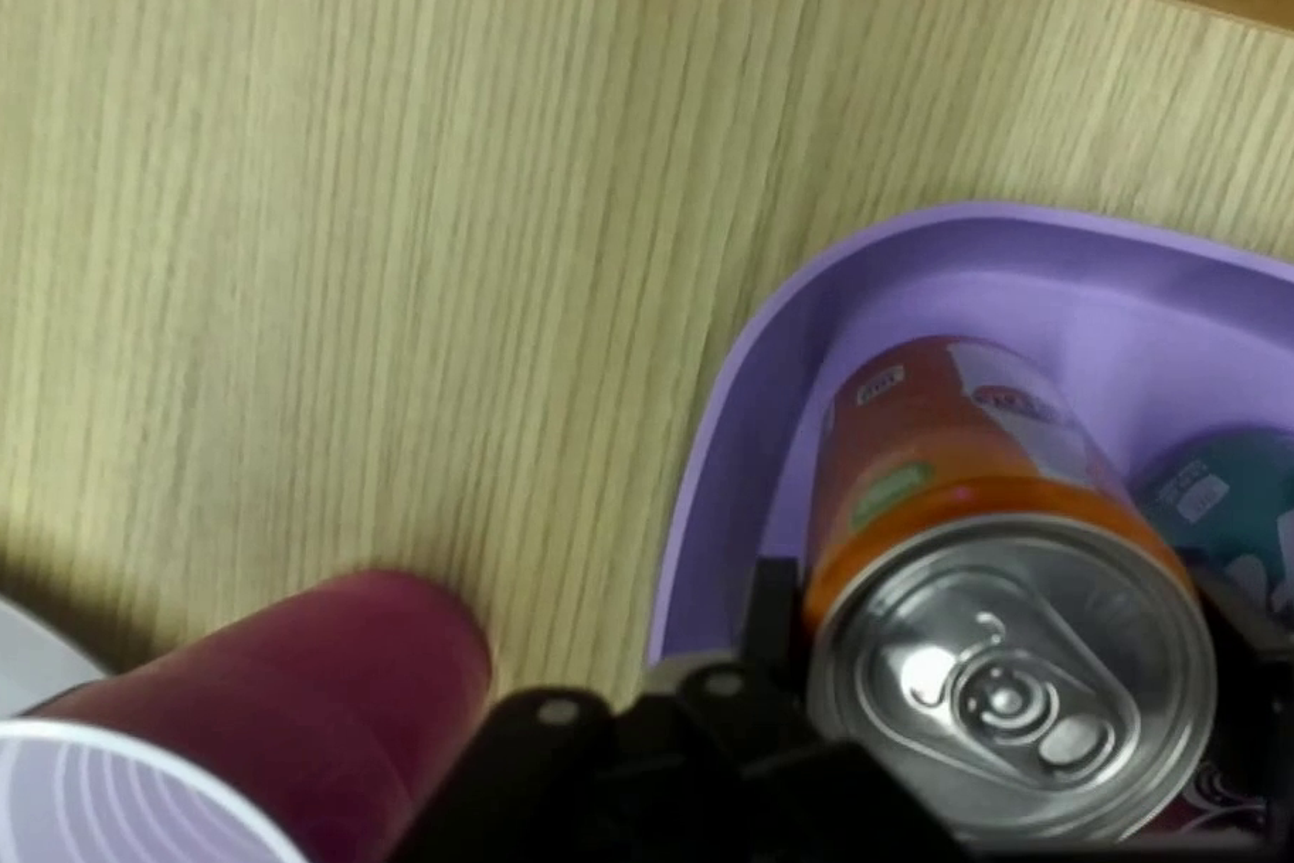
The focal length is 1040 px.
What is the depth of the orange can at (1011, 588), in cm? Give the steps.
True size ≈ 5.1 cm
Endpoints: (805, 592), (1190, 586)
Apparent size = √((1190 − 805)² + (592 − 586)²) = 385 px
Depth = focal length × true size ÷ apparent size = 1040 × 5.1 ÷ 385 = 13.8 cm
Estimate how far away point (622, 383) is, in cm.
26.1
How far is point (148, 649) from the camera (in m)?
0.288
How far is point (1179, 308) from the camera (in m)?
0.248
